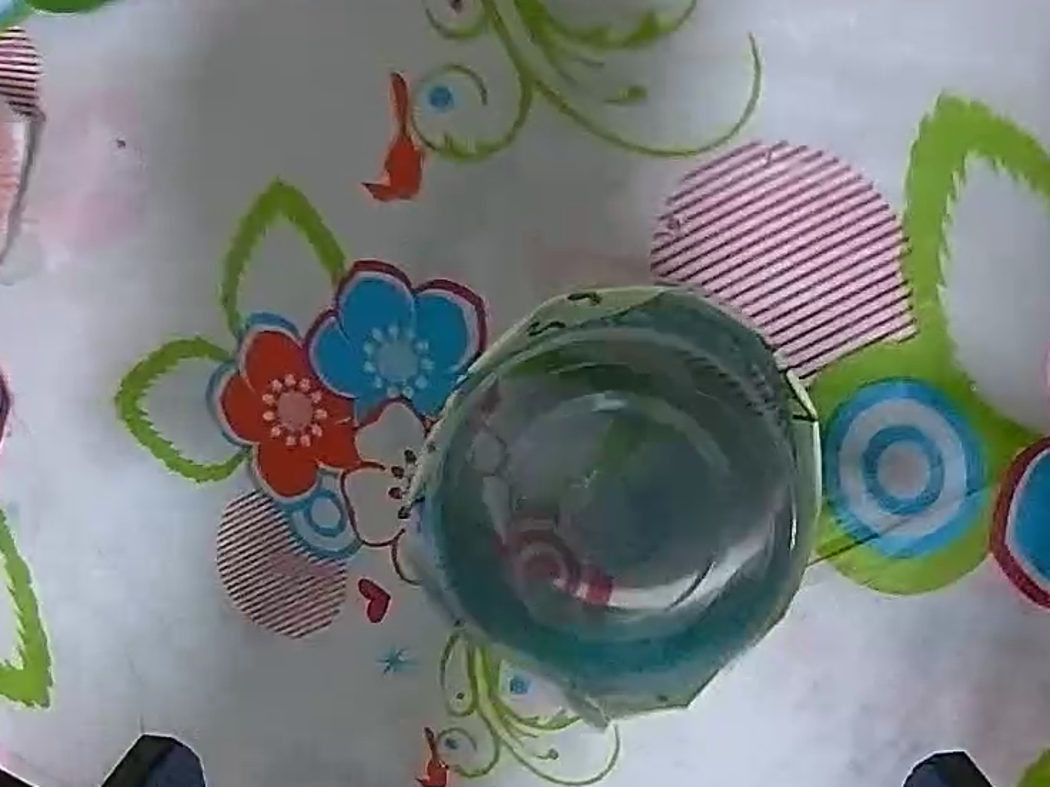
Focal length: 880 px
The real-world width of the cup is close to 0.056 meters.
The camera sees the cup at a depth of 0.119 meters.
